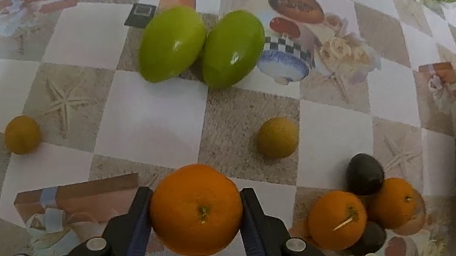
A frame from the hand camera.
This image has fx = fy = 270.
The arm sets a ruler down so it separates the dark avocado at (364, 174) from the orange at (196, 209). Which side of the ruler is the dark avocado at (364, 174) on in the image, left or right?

right

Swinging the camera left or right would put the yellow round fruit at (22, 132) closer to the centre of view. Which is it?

left

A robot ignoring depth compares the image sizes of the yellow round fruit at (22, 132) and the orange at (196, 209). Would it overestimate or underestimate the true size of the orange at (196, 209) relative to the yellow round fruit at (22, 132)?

overestimate

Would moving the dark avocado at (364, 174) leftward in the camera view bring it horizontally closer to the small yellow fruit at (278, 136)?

yes

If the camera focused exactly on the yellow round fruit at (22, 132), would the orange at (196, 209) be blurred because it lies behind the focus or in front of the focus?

in front of the focus

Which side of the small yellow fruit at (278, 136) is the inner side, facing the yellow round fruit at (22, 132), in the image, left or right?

left

